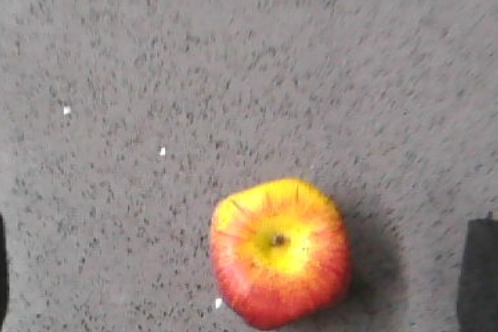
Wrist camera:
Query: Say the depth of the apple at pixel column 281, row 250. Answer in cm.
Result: 29cm
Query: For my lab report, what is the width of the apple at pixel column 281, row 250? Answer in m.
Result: 0.06m
